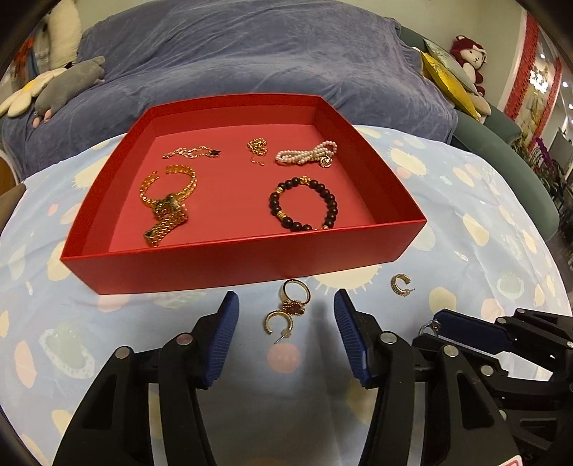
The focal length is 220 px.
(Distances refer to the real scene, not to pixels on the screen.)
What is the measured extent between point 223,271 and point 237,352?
4.9cm

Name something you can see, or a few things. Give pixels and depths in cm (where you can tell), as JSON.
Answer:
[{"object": "gold hoop earring", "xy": [277, 323]}, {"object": "dark red charm", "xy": [293, 308], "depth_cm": 13.6}, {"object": "patterned cloth", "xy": [466, 201], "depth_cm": 25.0}, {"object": "red box", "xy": [229, 267], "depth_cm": 12.1}]

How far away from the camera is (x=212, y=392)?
0.324 ft

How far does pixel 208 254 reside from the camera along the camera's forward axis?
0.11 m

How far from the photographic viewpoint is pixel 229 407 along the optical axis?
0.311ft

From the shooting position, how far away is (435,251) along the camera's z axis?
182mm

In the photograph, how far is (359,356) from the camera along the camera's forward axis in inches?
2.89

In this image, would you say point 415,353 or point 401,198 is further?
point 401,198

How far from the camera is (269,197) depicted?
0.19m

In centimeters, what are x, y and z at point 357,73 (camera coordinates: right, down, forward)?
(29.5, -70.3, 70.4)

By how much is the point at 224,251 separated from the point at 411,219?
4.97 inches

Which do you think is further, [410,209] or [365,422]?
[410,209]

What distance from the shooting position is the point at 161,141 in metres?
0.24

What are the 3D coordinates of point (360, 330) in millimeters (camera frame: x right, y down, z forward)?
(30, 37, 83)

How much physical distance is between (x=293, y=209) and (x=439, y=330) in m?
0.15

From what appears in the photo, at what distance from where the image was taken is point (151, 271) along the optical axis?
10.9 centimetres

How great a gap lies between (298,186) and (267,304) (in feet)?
0.39

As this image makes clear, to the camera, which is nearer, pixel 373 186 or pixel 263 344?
pixel 263 344
